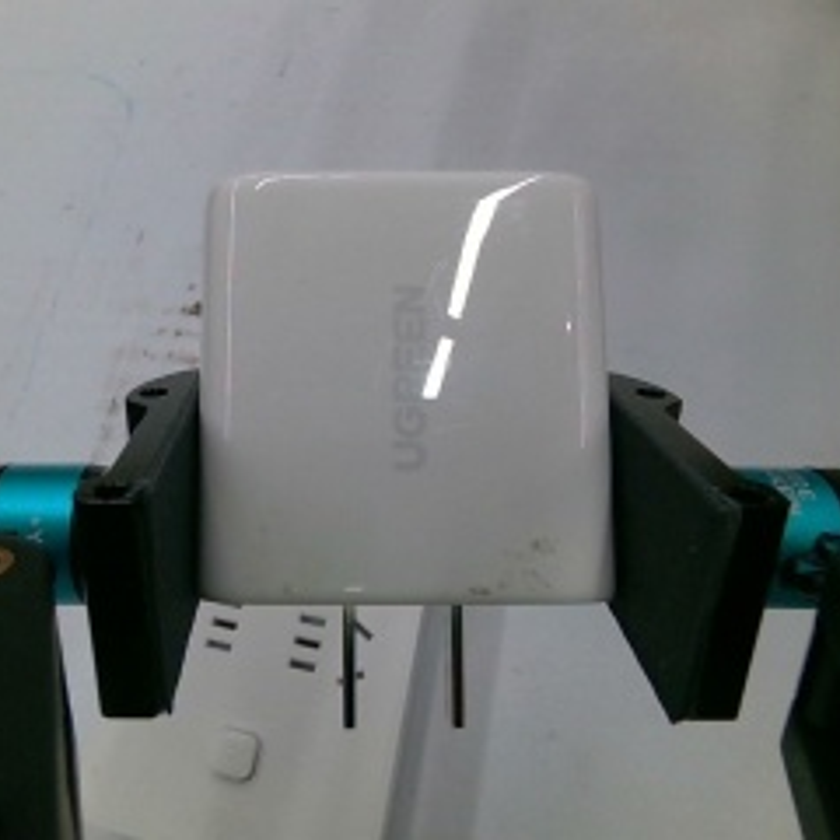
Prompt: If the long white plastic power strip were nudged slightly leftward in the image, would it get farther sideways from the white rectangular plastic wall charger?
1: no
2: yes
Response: 2

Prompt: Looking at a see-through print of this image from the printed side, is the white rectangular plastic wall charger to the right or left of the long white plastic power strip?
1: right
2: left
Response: 1

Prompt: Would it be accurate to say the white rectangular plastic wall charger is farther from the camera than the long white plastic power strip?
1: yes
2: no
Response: 2

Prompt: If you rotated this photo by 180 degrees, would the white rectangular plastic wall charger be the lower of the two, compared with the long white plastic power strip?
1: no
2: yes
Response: 2

